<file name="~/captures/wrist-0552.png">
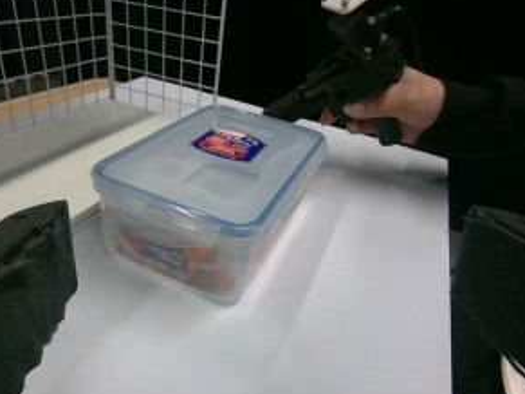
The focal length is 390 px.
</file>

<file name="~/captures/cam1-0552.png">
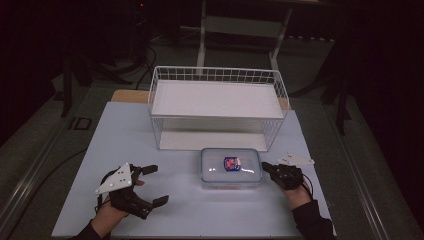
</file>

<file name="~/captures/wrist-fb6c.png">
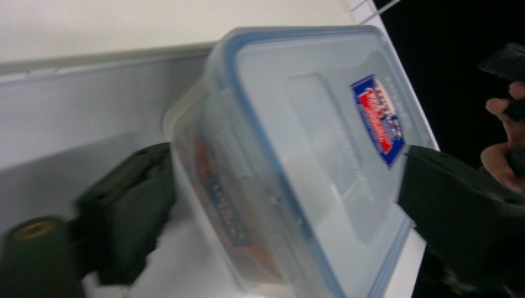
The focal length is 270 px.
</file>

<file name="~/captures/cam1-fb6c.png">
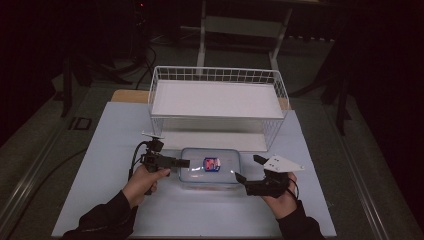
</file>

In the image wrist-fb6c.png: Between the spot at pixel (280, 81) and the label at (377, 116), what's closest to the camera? The spot at pixel (280, 81)
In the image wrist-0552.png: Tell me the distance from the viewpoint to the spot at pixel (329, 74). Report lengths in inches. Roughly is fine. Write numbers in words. Sixteen inches
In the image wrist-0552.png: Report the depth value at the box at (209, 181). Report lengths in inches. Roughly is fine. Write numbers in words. Ten inches
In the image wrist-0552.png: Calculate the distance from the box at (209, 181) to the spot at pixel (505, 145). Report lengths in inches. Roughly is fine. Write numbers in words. Thirteen inches
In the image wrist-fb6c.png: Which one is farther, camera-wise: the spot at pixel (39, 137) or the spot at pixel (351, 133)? The spot at pixel (351, 133)
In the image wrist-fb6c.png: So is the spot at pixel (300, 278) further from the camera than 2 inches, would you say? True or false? True
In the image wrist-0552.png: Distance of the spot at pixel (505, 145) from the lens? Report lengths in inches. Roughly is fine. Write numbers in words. Sixteen inches
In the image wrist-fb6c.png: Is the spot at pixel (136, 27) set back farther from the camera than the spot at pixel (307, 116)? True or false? True
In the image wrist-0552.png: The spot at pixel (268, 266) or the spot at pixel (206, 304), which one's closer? The spot at pixel (206, 304)
